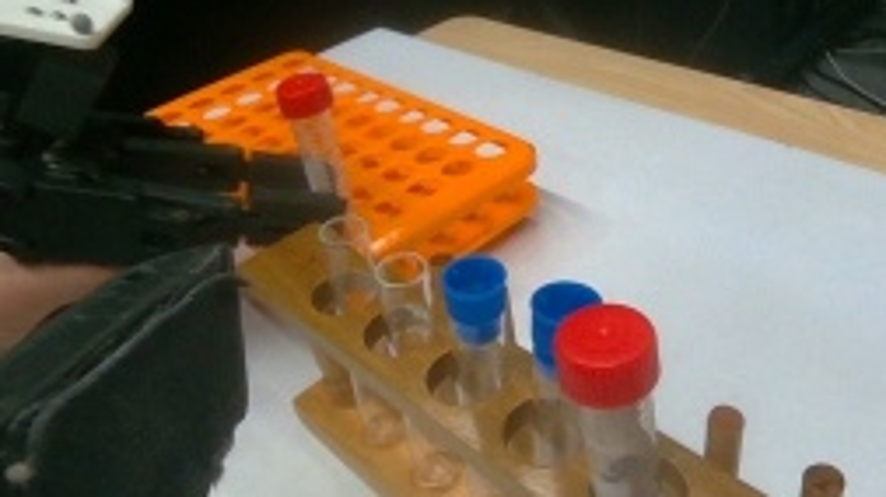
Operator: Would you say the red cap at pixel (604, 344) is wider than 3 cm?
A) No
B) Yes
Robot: A
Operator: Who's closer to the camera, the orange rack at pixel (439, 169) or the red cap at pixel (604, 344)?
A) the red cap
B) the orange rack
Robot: A
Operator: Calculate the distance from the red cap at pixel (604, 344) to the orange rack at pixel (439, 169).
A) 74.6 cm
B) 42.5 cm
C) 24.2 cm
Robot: C
